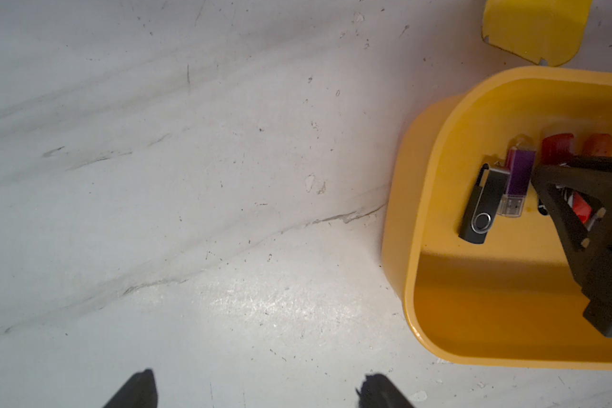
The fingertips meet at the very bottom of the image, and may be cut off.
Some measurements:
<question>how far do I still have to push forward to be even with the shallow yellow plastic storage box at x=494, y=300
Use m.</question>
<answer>approx. 0.137 m</answer>
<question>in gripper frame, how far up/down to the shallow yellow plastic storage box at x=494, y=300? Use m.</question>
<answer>down: 0.089 m</answer>
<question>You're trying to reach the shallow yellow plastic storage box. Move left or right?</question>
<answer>right</answer>
